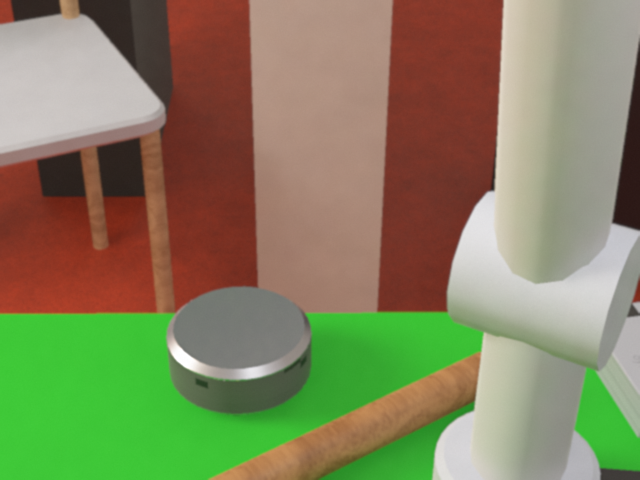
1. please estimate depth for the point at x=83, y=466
57.2 cm
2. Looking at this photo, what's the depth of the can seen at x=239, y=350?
59.9 cm
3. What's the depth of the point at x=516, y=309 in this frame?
44.6 cm
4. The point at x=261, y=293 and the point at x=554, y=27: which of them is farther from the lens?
The point at x=261, y=293
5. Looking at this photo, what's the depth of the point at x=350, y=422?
56.5 cm
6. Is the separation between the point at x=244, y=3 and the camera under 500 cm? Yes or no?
Yes
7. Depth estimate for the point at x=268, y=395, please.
59.7 cm
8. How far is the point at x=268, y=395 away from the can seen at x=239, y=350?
3.0 cm
